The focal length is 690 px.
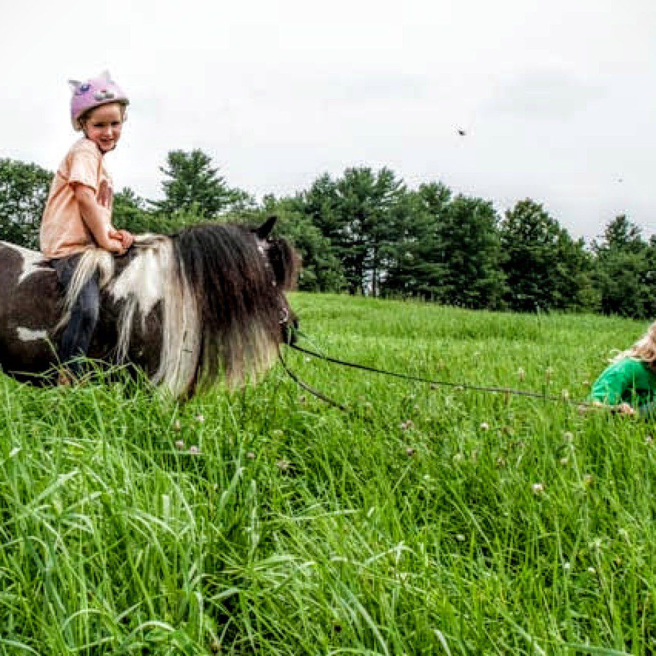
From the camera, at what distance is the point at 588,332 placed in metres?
11.0

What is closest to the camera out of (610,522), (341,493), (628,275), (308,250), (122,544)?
(122,544)

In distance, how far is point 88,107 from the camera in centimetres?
386

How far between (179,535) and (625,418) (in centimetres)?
240

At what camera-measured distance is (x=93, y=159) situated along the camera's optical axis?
381 cm

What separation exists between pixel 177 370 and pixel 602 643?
8.33ft

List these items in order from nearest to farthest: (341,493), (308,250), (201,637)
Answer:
(201,637) → (341,493) → (308,250)

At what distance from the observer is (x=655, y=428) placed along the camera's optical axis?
11.2ft

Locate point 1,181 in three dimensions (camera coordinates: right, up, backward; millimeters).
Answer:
(-27950, 12535, -58719)

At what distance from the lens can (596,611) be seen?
1.87 meters

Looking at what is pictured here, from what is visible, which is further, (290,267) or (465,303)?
(465,303)

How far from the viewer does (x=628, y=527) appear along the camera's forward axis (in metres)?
2.19

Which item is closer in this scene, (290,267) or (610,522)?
(610,522)

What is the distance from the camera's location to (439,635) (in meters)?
1.53

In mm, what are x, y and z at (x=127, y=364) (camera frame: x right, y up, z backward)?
(-956, -176, -3273)

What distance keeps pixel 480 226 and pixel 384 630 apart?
6840 centimetres

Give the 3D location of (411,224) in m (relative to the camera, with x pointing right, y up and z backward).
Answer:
(8.30, 10.27, -68.06)

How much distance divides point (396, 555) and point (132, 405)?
5.09ft

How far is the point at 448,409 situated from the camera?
13.0ft

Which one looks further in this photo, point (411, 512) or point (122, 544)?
point (411, 512)

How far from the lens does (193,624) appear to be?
5.28ft

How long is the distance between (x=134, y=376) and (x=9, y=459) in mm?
1607

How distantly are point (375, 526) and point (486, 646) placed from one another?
2.24 ft
